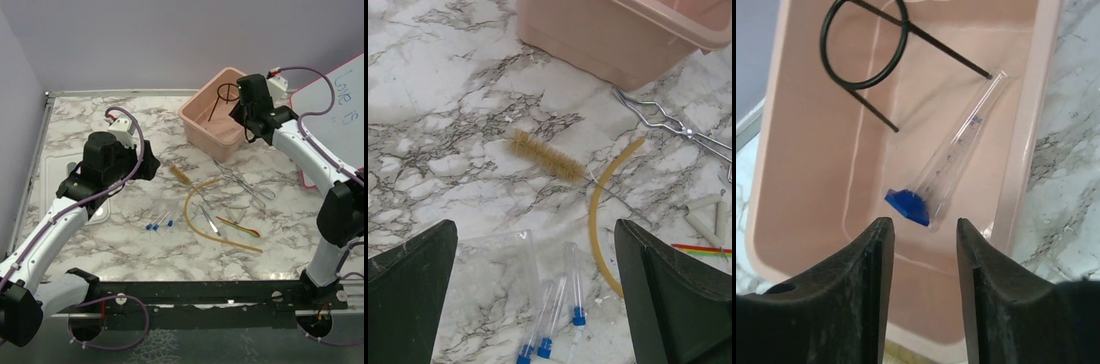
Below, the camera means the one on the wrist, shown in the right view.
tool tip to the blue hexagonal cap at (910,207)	6.8in
